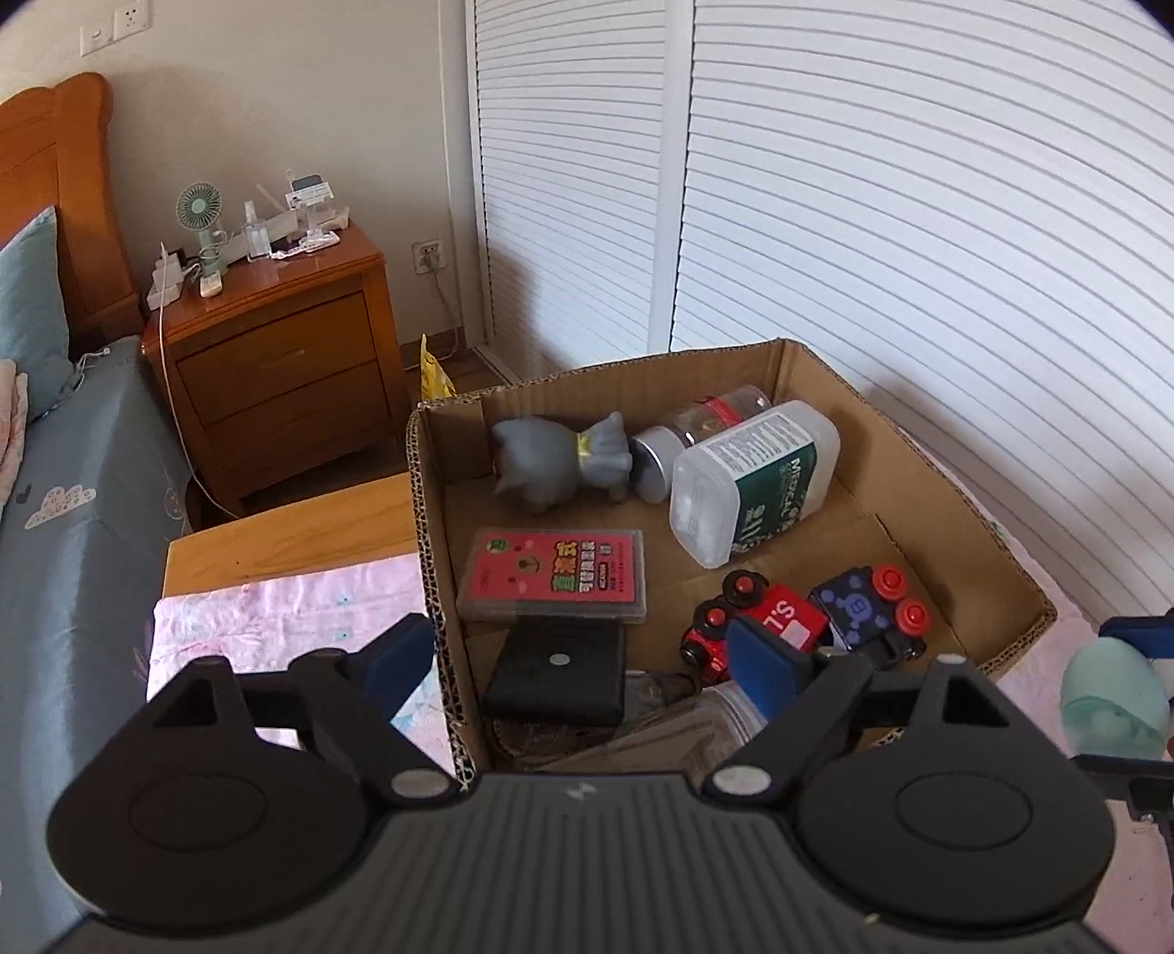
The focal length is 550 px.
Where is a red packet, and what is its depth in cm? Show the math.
Location: (519, 571)
Opposite edges: (465, 574), (644, 576)
Span in the image = √((644 - 465)² + (576 - 574)²) = 179 px
Physical span ≈ 8.7 cm
Distance from the camera = focal length × physical span / span in the image = 550 × 8.7 / 179 = 26.7 cm
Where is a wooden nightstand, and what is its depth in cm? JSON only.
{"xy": [283, 369], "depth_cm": 88.3}
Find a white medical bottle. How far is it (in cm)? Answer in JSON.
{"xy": [760, 475], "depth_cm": 24.3}
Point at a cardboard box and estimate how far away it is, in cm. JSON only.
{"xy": [890, 508], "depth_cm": 28.0}
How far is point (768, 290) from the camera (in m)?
0.579
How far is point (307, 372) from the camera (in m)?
0.917
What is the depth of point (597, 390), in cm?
31.9
